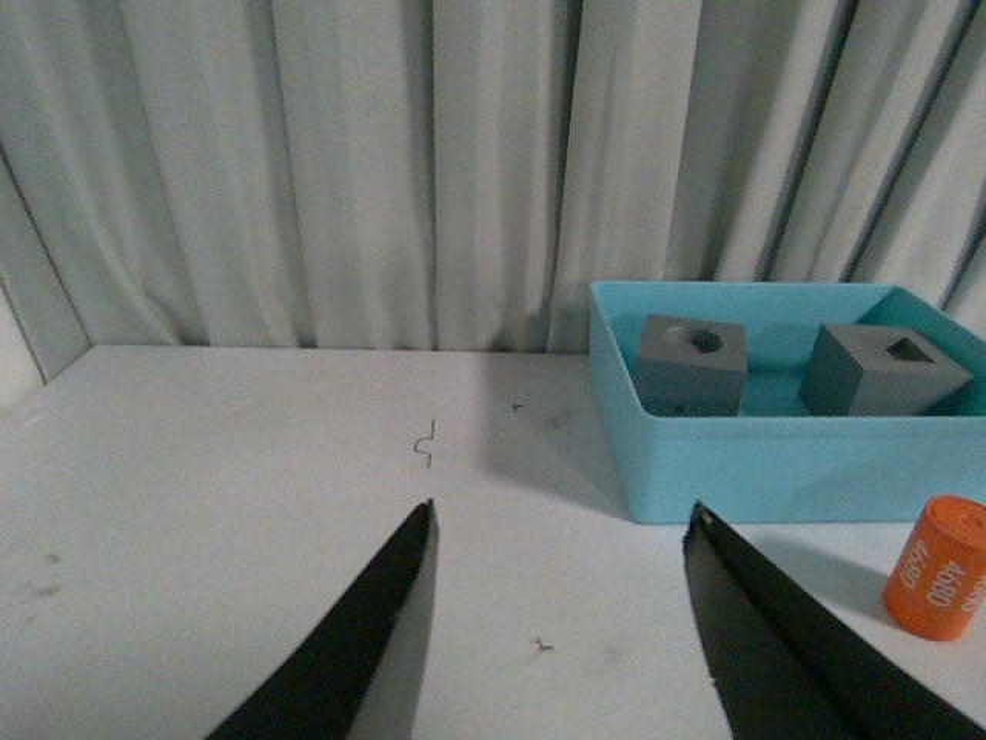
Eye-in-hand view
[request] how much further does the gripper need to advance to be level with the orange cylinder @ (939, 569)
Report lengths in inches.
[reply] 6.8
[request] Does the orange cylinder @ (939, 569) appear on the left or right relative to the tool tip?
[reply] right
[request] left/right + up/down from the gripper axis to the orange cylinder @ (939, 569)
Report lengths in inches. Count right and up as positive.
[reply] [9.8, -8.0]
